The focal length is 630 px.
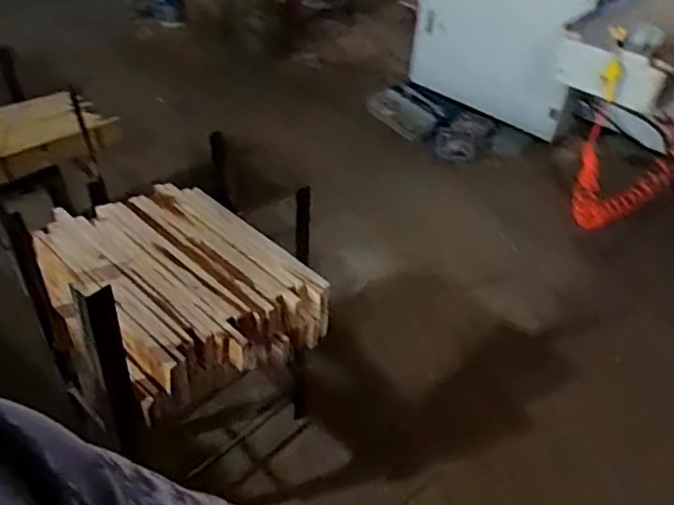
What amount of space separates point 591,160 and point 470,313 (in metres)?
0.689

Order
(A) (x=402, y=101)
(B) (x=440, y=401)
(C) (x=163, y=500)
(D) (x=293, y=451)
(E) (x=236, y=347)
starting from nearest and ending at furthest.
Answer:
(C) (x=163, y=500) → (E) (x=236, y=347) → (D) (x=293, y=451) → (B) (x=440, y=401) → (A) (x=402, y=101)

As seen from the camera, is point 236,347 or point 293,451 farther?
point 293,451

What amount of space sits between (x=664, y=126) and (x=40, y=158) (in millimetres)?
2353

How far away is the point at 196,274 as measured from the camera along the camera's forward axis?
133.1cm

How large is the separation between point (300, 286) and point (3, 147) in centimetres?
125.9

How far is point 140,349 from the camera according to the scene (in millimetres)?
1190

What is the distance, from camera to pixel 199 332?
1219mm

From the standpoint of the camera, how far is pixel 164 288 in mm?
1308

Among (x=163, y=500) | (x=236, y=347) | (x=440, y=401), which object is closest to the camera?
(x=163, y=500)

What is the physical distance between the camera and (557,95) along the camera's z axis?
7.993 feet

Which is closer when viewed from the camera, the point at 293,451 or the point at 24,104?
the point at 293,451

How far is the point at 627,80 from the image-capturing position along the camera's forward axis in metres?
1.985

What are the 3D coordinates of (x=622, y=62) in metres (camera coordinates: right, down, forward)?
(0.894, -0.597, 1.969)

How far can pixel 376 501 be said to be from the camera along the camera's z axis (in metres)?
1.614

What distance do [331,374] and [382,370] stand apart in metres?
0.172

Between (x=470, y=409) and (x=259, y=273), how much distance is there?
0.847m

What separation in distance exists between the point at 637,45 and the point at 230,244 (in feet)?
4.564

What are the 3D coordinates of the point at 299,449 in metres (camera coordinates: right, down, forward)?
(-0.102, 0.533, 1.696)

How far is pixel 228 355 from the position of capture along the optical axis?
4.006 feet

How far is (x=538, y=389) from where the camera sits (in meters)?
1.827

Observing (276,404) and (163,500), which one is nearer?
(163,500)

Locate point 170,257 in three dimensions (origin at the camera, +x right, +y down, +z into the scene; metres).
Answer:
(-0.361, 0.010, 1.363)
